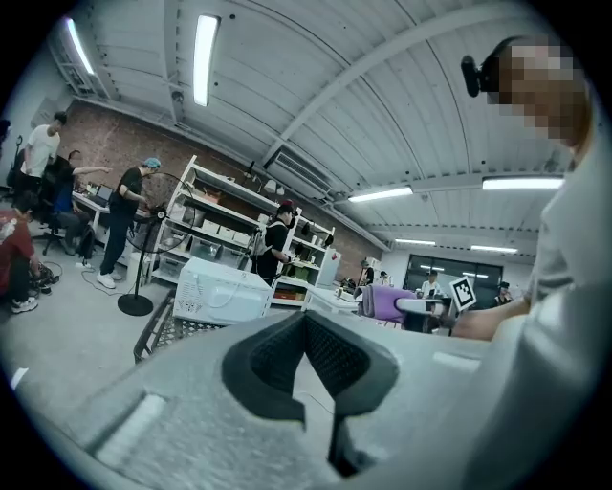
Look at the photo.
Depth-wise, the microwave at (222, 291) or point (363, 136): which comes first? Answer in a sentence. Out of the microwave at (222, 291) and point (363, 136), closest to the camera is the microwave at (222, 291).
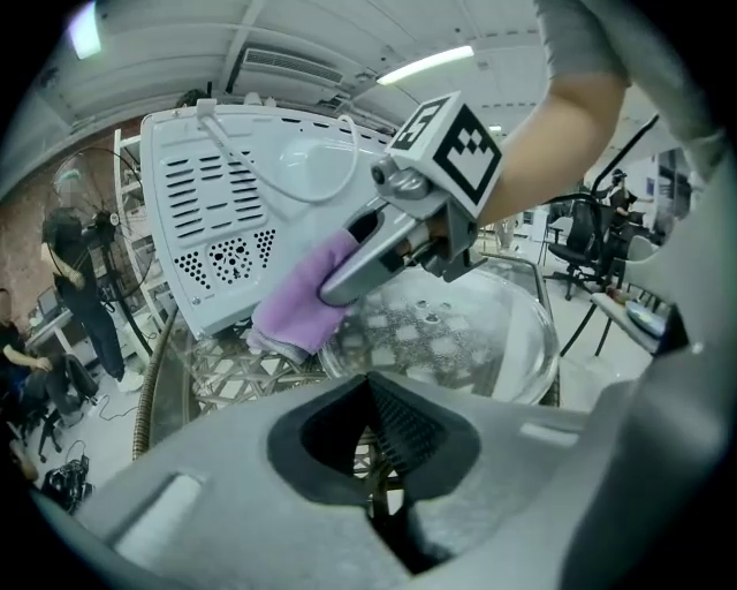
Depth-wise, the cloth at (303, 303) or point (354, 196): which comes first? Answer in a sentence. Out of the cloth at (303, 303) and point (354, 196), closest to the camera is the cloth at (303, 303).
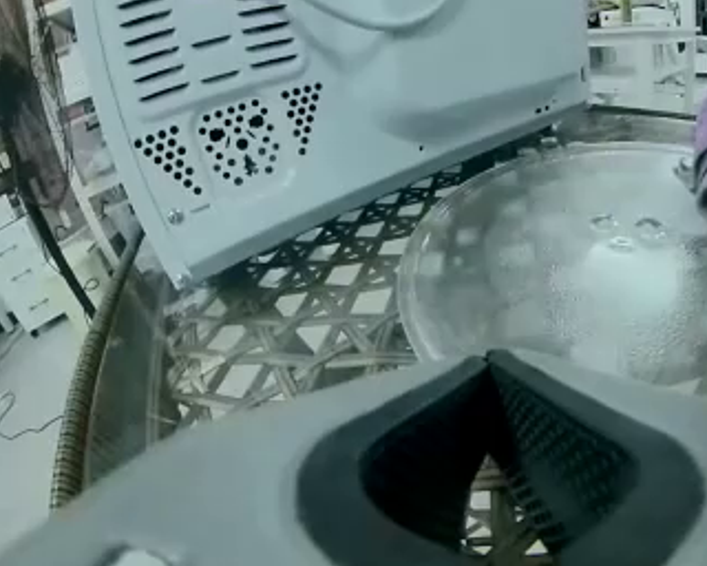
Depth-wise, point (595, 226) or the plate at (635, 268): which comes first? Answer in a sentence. Out of point (595, 226) and the plate at (635, 268), closest to the camera is the plate at (635, 268).
